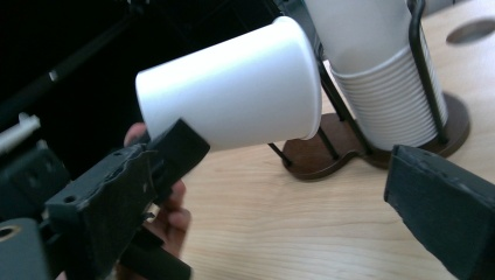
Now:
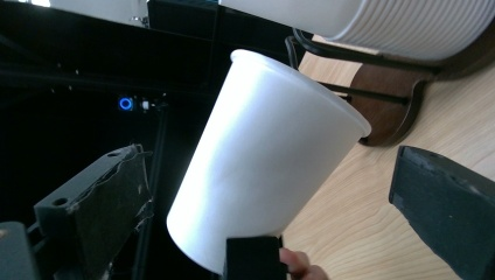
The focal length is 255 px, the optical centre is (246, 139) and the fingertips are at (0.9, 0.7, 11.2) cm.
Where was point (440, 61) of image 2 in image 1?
[376, 148]
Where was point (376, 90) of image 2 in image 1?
[327, 135]
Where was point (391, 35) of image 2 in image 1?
[369, 105]
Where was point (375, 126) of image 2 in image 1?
[303, 159]
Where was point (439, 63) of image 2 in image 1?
[374, 149]
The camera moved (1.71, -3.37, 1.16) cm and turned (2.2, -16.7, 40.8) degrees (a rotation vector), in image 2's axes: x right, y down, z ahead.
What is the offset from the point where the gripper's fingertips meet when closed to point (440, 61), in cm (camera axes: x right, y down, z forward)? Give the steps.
In image 1: (376, 148)
Lens distortion: small
With the camera's turn undone = (376, 148) rotated by (-2.2, 16.7, -40.8) degrees = (451, 25)
Shift in y = 25 - 61 = -36 px
Pixels from centre = 25 - 139 = -114 px
Depth = (focal length * move down - pixels from centre * move ahead) / shift = (255 * (-3.37) - (-114) * 1.16) / (-36) = (-859.35 - (-132.24)) / (-36) = -727.11 / (-36) = 20.2 cm
Right of the camera ≈ 15.6 cm
Down from the camera ≈ -6.3 cm
Offset = (right, down, depth) - fingertips = (15.6, -6.3, 20.2) - (0.9, 0.7, 11.2) = (14.7, -7.0, 9.0) cm
Between the fingers? no
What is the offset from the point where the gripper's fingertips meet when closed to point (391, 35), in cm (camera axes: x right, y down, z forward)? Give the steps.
In image 1: (369, 105)
Lens distortion: small
With the camera's turn undone = (369, 105) rotated by (-2.2, 16.7, -40.8) degrees = (406, -3)
Shift in y = -3 - 35 = -38 px
Pixels from centre = -3 - 139 = -142 px
Depth = (focal length * move down - pixels from centre * move ahead) / shift = (255 * (-3.37) - (-142) * 1.16) / (-38) = (-859.35 - (-164.72)) / (-38) = -694.63 / (-38) = 18.3 cm
Right of the camera ≈ 10.5 cm
Down from the camera ≈ -7.6 cm
Offset = (right, down, depth) - fingertips = (10.5, -7.6, 18.3) - (0.9, 0.7, 11.2) = (9.6, -8.3, 7.1) cm
Between the fingers? no
